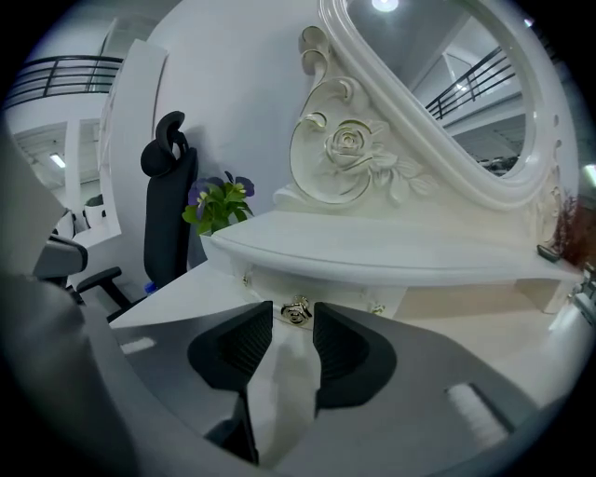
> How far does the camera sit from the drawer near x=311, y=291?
107 millimeters.
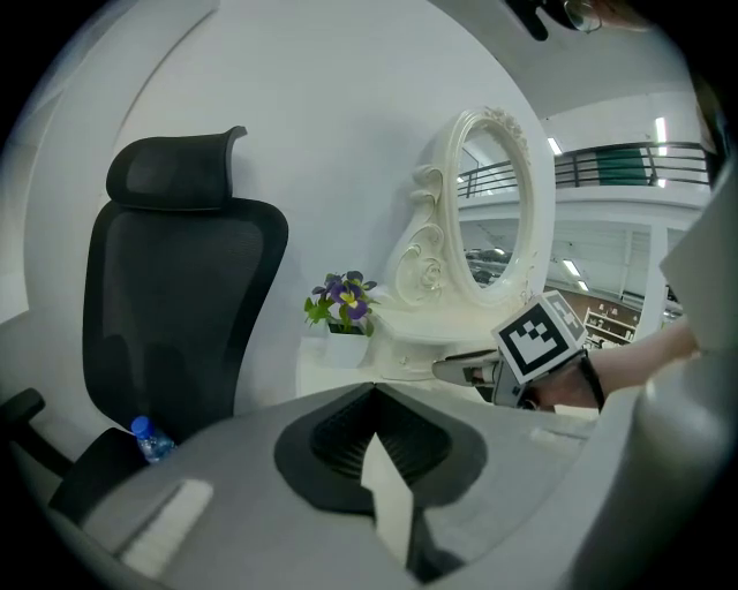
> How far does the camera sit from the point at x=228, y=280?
216 millimeters.
